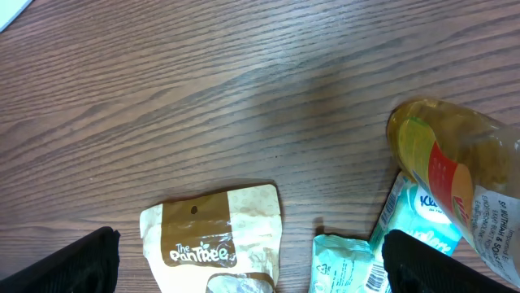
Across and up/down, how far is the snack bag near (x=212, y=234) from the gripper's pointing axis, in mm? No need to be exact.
The gripper should go 40 mm left and 96 mm down.
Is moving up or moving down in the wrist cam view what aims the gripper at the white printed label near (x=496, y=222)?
Up in the wrist-cam view.
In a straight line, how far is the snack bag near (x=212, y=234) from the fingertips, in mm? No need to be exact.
Close to 149 mm.
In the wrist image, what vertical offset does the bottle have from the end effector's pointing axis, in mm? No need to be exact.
You need 22 mm up.
